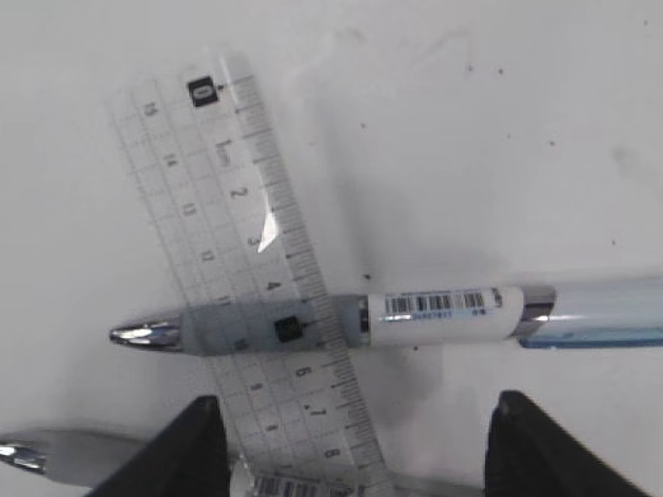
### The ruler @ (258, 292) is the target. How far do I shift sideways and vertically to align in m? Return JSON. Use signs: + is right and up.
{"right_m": -0.02, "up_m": 0.02}

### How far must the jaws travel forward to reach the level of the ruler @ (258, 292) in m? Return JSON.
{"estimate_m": 0.02}

